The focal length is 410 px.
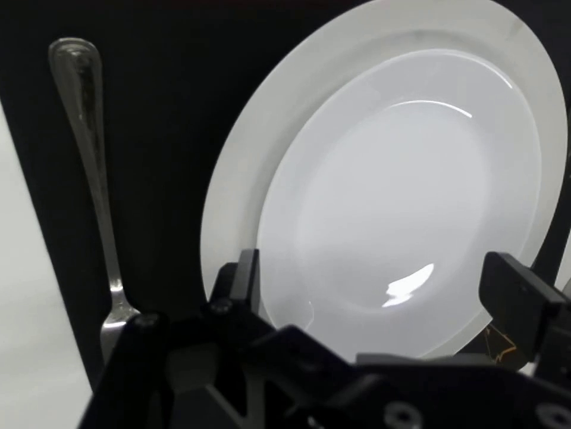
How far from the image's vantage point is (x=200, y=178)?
198 millimetres

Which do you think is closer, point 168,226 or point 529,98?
point 168,226

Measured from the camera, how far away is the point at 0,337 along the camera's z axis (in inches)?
7.58

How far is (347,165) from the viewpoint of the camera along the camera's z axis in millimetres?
216

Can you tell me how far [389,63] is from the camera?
0.632 feet

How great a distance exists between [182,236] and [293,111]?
0.273 feet

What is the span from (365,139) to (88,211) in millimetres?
140

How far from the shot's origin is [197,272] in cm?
21.6

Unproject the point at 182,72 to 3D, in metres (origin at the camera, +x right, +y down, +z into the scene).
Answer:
(-0.045, -0.062, 0.178)

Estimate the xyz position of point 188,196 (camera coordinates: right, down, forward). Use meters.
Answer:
(-0.047, -0.009, 0.199)

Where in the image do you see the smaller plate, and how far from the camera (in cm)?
(402,196), 23.9 cm

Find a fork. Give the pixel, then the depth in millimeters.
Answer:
(93,154), 174 millimeters

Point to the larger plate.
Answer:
(229, 208)

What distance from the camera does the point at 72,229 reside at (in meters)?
0.185

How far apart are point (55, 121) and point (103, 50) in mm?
35

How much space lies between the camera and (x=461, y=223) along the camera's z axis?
0.265 metres

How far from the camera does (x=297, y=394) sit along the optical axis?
0.080 metres

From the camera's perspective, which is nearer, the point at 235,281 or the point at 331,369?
the point at 331,369

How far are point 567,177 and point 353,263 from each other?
0.193 meters

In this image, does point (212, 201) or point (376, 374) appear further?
point (212, 201)
